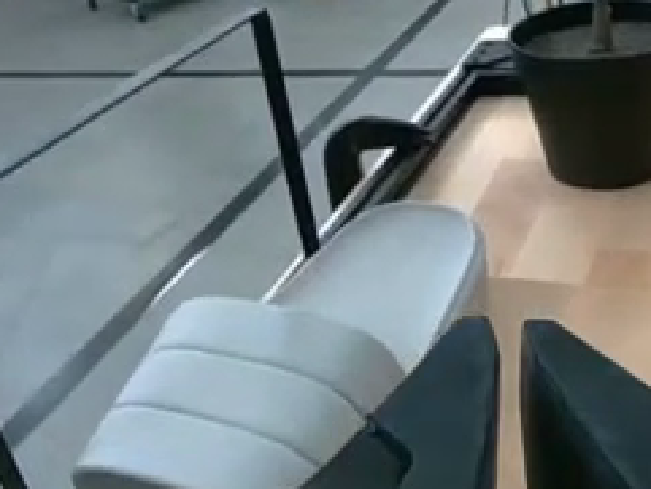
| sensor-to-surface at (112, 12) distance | 4.51 m |
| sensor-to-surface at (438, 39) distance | 3.30 m |
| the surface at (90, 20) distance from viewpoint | 4.47 m |
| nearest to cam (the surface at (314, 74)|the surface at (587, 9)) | the surface at (587, 9) |
